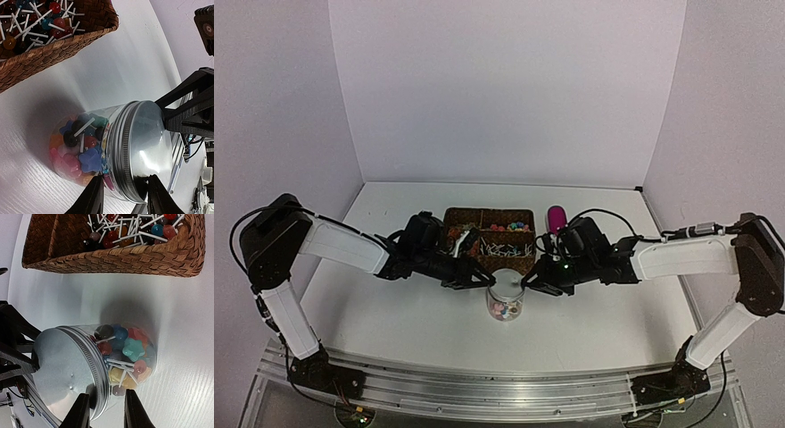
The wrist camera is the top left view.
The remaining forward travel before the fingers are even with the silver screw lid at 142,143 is 0.8 inches.
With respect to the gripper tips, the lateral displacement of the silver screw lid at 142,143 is 0.5 inches right.
